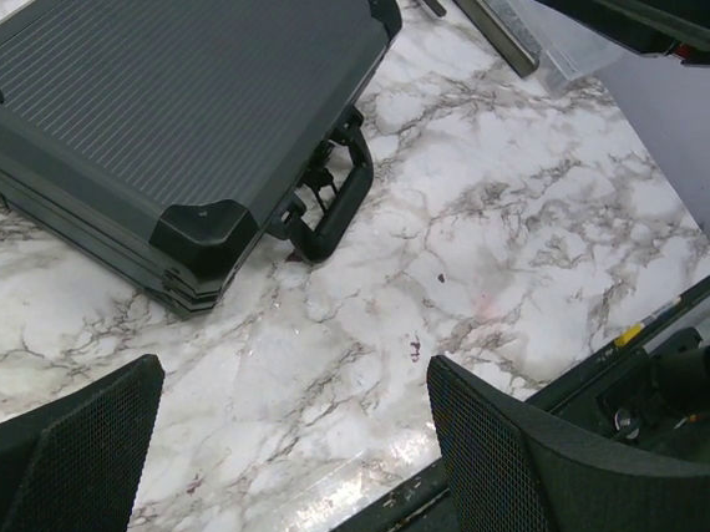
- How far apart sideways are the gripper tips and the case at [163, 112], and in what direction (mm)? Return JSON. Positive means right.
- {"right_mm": -90}
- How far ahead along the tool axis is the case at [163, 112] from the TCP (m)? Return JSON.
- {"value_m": 0.212}
